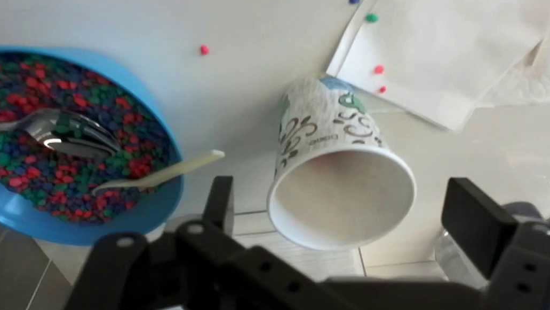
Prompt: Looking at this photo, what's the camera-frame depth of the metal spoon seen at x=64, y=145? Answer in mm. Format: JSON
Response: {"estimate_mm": 284}

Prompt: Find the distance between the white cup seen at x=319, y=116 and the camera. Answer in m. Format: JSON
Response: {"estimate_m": 0.245}

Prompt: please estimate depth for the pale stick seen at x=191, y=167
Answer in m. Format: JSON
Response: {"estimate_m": 0.256}

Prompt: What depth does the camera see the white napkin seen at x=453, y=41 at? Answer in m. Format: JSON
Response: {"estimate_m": 0.292}

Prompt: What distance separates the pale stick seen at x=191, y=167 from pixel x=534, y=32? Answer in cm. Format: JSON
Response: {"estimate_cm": 26.4}

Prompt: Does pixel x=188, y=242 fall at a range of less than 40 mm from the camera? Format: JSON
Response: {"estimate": false}

